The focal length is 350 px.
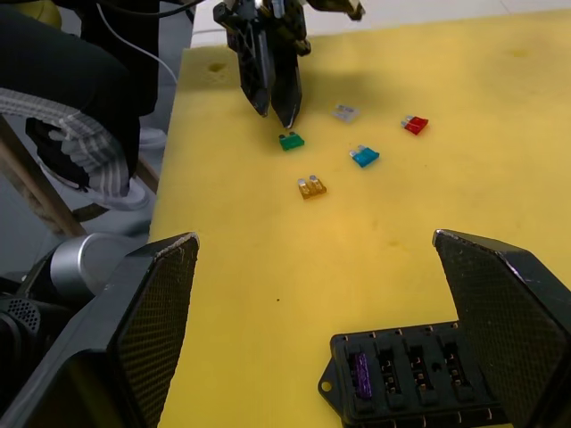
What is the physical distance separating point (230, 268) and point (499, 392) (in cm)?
18.1

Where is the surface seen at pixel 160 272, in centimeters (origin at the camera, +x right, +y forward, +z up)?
(-2.6, 7.4, -1.2)

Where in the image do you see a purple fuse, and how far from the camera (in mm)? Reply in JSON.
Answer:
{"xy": [359, 372], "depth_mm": 166}

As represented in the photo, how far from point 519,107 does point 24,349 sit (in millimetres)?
476

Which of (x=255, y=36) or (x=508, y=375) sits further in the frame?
(x=255, y=36)

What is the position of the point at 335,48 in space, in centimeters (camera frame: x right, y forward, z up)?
(5.7, 37.3, 18.0)

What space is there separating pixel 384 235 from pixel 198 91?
23.2 cm

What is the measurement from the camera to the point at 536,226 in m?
0.245

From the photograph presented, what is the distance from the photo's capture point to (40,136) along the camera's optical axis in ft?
1.974

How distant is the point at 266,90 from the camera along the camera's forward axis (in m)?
0.266

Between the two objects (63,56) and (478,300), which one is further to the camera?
(63,56)

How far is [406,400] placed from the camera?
16.2 cm

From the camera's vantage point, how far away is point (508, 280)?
7.0 centimetres

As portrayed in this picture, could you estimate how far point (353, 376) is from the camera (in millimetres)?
173

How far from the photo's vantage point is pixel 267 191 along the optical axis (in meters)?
0.271

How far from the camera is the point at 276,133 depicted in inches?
12.03

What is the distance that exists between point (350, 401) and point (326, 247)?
0.101 m

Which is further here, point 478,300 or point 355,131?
point 355,131
